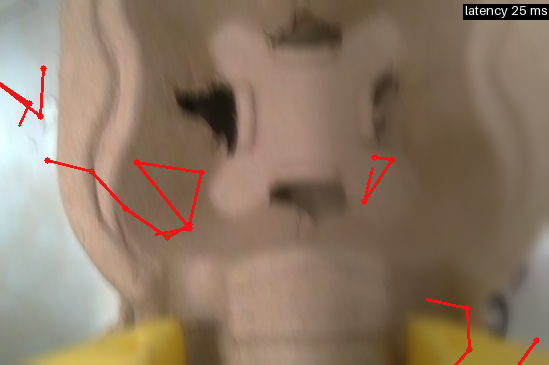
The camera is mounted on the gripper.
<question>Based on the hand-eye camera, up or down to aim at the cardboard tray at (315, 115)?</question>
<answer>up</answer>
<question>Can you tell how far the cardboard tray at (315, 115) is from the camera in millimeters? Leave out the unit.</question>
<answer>134</answer>
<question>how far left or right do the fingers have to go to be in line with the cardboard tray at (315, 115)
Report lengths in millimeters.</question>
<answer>right by 6</answer>
